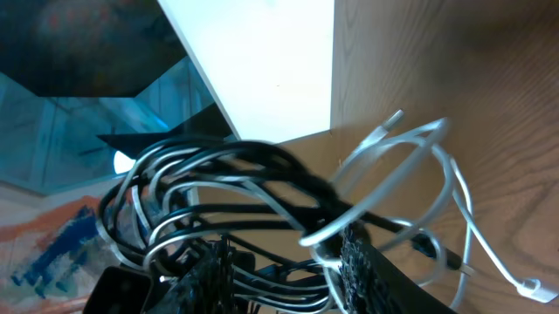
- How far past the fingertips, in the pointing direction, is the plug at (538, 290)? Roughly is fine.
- Around 0.11 metres
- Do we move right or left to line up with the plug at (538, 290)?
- Right
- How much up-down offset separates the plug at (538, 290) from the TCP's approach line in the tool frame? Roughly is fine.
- Down: 0.15 metres
